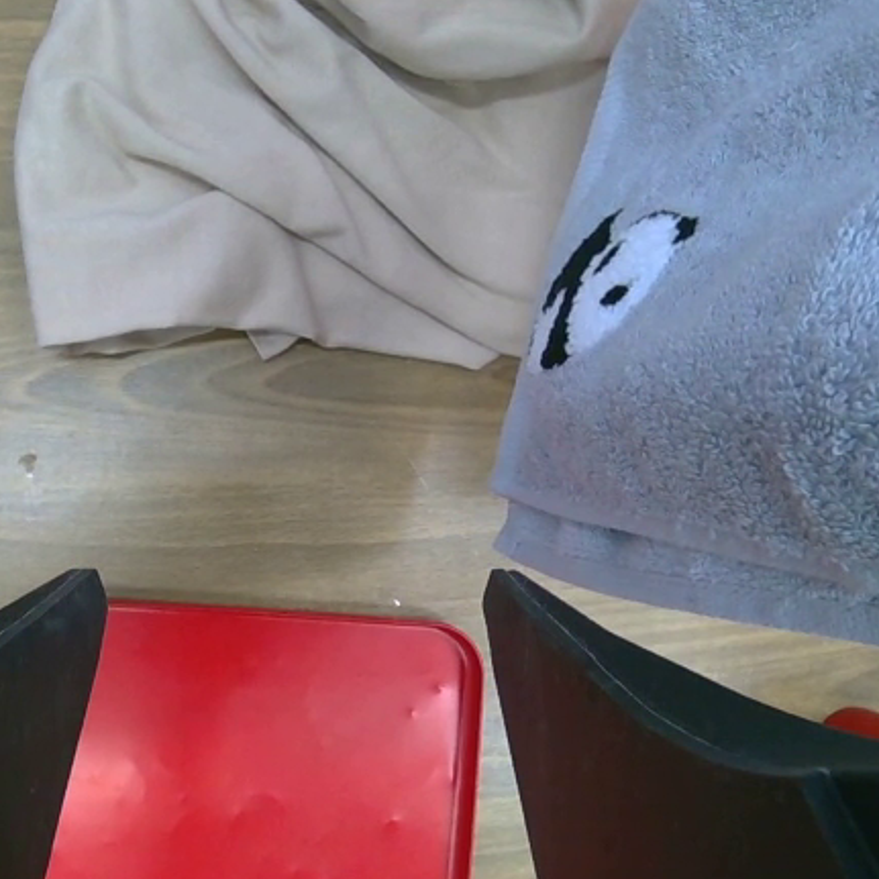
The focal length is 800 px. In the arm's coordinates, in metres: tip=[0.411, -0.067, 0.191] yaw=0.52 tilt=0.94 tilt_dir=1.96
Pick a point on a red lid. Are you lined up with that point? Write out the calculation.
Red lid: pixel (268, 808)
Going straight down, the gripper lands at: (236, 555)
Gap right in the picture ~ 0.014 m
Gap up in the picture ~ -0.101 m
Picture right, in the arm's axes = (cos(yaw), sin(yaw)) = (cos(0.52), sin(0.52)) = (0.868, 0.497)
Picture up, in the arm's axes = (-sin(yaw), cos(yaw)) = (-0.497, 0.868)
Move = gap right * picture right + gap up * picture up = 0.014 * (0.868, 0.497) + (-0.101) * (-0.497, 0.868) = (0.062, -0.081) m
Goal = tip + move = (0.411, -0.067) + (0.062, -0.081) = (0.473, -0.148) m
Length of the move = sqrt(0.062**2 + (-0.081)**2) = 0.102 m
Lined up (within 0.02 m)? 0.102 >= 0.02, so no
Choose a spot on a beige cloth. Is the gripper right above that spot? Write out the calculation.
Beige cloth: pixel (335, 166)
Going straight down, the gripper lands at: (236, 555)
Gap right in the picture ~ 0.035 m
Gap up in the picture ~ 0.148 m
Picture right, in the arm's axes = (cos(yaw), sin(yaw)) = (cos(0.52), sin(0.52)) = (0.868, 0.497)
Picture up, in the arm's axes = (-sin(yaw), cos(yaw)) = (-0.497, 0.868)
Move = gap right * picture right + gap up * picture up = 0.035 * (0.868, 0.497) + 0.148 * (-0.497, 0.868) = (-0.043, 0.146) m
Goal = tip + move = (0.411, -0.067) + (-0.043, 0.146) = (0.368, 0.079) m
Length of the move = sqrt((-0.043)**2 + 0.146**2) = 0.152 m
Lined up (within 0.02 m)? 0.152 >= 0.02, so no
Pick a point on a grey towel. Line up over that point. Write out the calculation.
Grey towel: pixel (739, 437)
Going straight down, the gripper lands at: (236, 555)
Gap right in the picture ~ 0.065 m
Gap up in the picture ~ 0.025 m
Picture right, in the arm's axes = (cos(yaw), sin(yaw)) = (cos(0.52), sin(0.52)) = (0.868, 0.497)
Picture up, in the arm's axes = (-sin(yaw), cos(yaw)) = (-0.497, 0.868)
Move = gap right * picture right + gap up * picture up = 0.065 * (0.868, 0.497) + 0.025 * (-0.497, 0.868) = (0.044, 0.054) m
Goal = tip + move = (0.411, -0.067) + (0.044, 0.054) = (0.455, -0.013) m
Length of the move = sqrt(0.044**2 + 0.054**2) = 0.070 m
Already lined up (within 0.02 m)? 0.070 >= 0.02, so no
